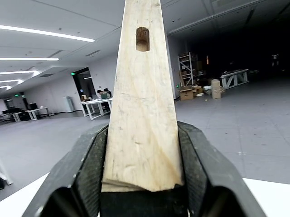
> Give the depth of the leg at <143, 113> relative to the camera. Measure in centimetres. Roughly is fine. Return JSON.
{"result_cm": 8}
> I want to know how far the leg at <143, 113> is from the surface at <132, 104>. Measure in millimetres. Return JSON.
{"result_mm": 10}
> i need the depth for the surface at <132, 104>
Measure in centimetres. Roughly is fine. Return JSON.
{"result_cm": 9}
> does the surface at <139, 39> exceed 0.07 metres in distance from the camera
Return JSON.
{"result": true}
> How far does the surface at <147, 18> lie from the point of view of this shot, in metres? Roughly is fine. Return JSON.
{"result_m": 0.11}
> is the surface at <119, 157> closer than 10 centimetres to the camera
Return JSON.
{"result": true}
